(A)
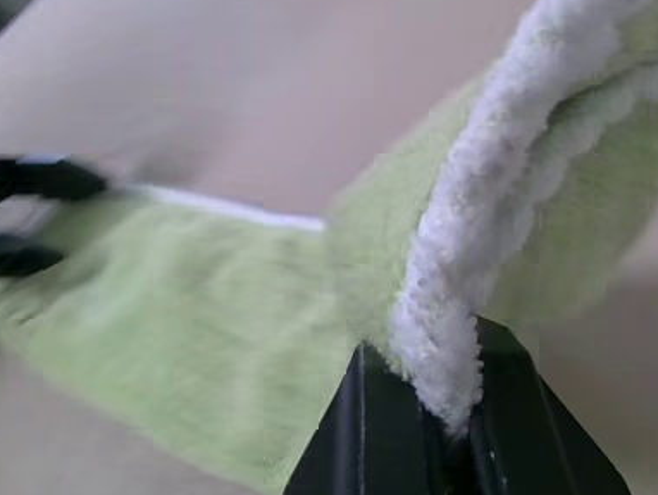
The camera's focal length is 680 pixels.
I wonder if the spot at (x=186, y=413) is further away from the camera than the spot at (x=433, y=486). yes
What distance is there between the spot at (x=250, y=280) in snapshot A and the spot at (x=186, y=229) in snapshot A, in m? 0.064 m
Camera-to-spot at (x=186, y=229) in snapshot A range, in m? 0.339 m
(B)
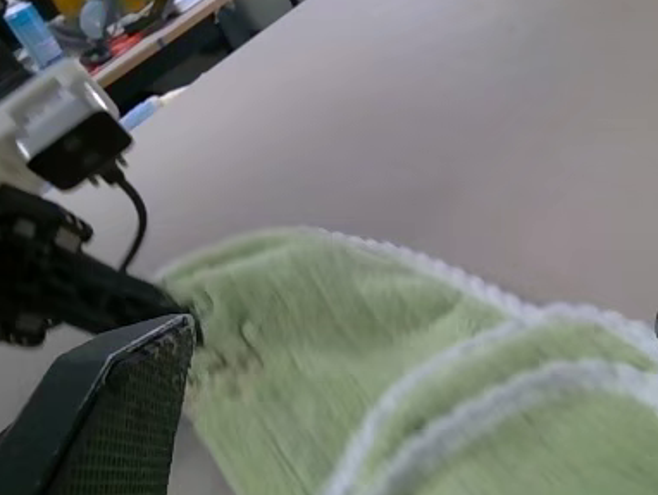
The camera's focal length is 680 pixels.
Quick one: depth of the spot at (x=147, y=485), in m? 0.080 m
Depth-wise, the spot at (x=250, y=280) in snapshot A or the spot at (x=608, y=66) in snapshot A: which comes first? the spot at (x=608, y=66) in snapshot A
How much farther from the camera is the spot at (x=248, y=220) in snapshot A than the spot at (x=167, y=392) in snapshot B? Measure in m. 0.234 m
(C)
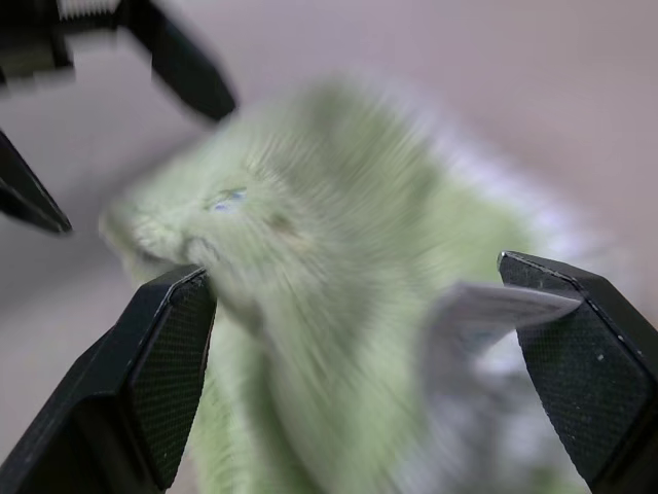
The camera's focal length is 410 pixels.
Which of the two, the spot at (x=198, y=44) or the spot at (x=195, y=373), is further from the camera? the spot at (x=198, y=44)
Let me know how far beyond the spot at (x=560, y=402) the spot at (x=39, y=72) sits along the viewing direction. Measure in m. 0.076 m
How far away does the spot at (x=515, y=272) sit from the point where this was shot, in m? 0.093 m
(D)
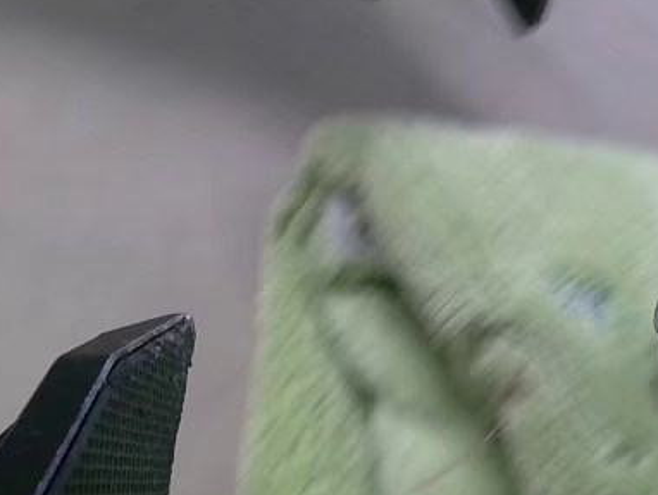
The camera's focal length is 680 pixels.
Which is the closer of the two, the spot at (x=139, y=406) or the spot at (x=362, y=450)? the spot at (x=139, y=406)
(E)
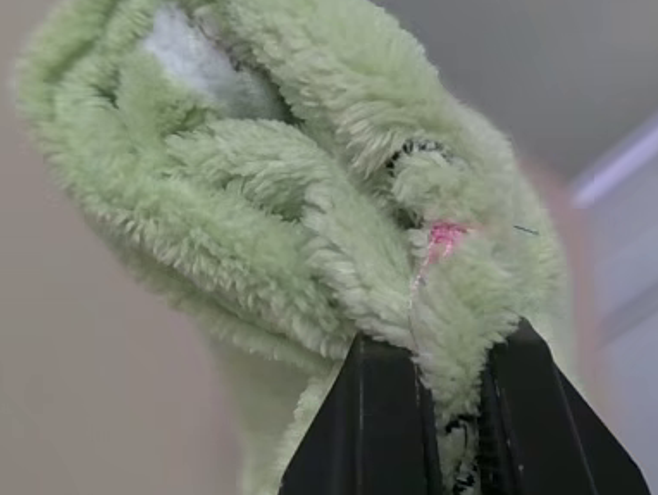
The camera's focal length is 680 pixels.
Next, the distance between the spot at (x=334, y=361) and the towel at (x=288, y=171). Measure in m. 0.027 m
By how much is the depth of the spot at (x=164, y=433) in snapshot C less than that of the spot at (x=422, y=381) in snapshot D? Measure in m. 0.051 m
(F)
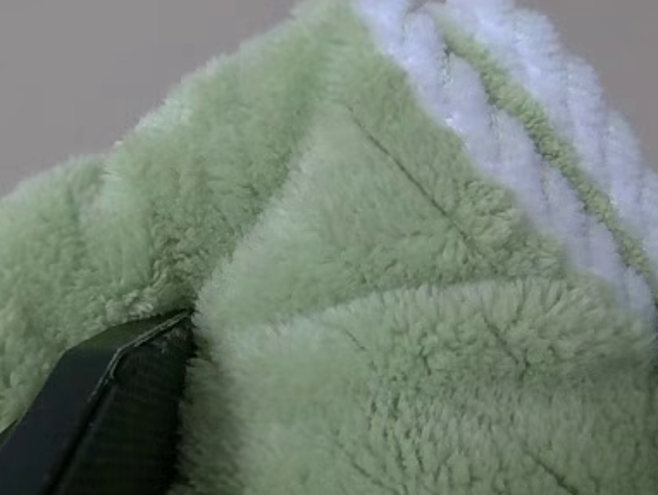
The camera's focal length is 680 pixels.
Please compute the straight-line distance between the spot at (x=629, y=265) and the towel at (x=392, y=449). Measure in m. 0.045 m
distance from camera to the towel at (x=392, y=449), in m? 0.074 m
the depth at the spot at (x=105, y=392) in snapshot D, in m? 0.072 m
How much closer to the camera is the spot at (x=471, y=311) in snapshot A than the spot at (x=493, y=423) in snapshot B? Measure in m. 0.126 m
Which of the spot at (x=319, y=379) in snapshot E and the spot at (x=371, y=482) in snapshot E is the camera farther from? the spot at (x=319, y=379) in snapshot E
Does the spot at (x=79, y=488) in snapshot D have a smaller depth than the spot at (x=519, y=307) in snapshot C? yes
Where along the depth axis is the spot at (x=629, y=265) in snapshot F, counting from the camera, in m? 0.094 m
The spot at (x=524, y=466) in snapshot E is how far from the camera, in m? 0.064 m
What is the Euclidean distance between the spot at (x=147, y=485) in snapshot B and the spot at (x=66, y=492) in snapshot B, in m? 0.019 m
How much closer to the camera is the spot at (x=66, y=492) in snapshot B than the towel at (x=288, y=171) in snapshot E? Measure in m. 0.032 m
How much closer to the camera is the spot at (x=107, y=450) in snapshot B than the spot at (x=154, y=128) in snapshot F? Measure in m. 0.033 m
